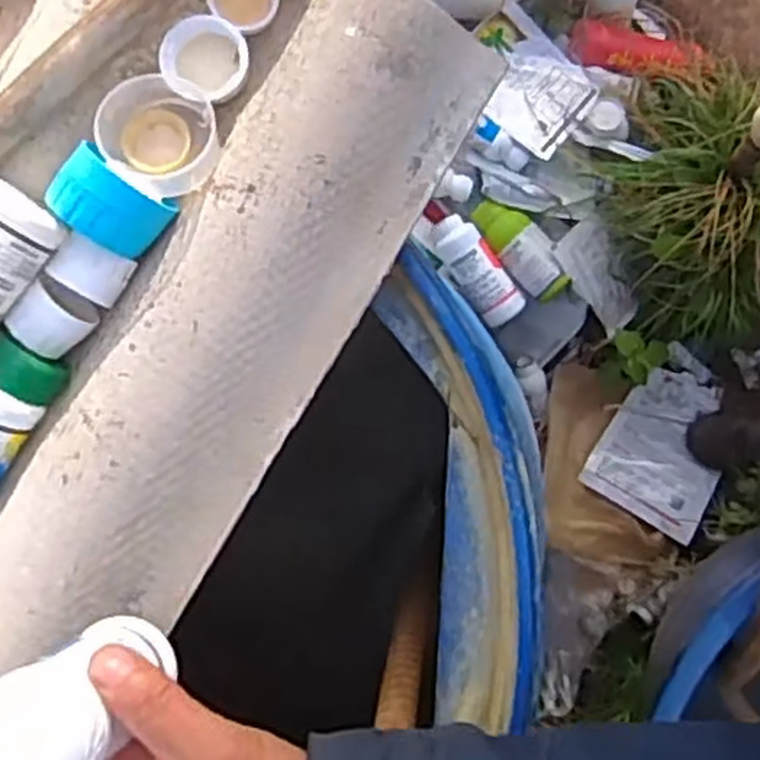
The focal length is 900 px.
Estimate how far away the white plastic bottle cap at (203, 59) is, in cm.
47.6
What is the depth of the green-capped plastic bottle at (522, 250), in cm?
122.4
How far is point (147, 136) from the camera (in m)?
0.443
